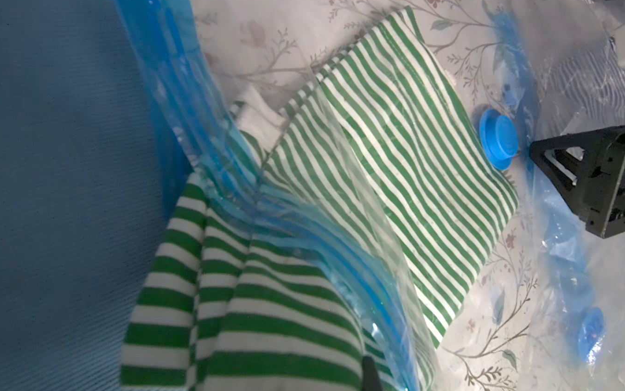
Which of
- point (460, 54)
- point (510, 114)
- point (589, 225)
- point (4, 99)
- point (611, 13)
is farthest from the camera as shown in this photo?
point (611, 13)

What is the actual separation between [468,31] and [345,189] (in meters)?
0.204

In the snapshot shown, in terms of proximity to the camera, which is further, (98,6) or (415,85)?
(415,85)

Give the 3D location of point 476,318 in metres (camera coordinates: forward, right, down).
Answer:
(0.248, 0.139, 0.097)

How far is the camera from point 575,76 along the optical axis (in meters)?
0.344

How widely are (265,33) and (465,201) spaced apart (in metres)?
0.185

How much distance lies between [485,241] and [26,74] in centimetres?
27.9

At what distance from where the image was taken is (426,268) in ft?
0.712

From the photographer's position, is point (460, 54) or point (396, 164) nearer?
point (396, 164)

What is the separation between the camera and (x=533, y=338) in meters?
0.276

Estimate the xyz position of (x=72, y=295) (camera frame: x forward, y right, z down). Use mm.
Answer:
(111, -77, 30)

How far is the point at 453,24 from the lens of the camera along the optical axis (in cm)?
26.3

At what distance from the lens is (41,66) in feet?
0.390

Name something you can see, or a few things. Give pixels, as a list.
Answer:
- clear vacuum bag (391,305)

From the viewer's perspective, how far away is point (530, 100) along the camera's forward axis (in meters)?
0.303

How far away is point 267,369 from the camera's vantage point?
0.068 metres

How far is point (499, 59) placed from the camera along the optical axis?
0.940 ft

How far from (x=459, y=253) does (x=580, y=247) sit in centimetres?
19.0
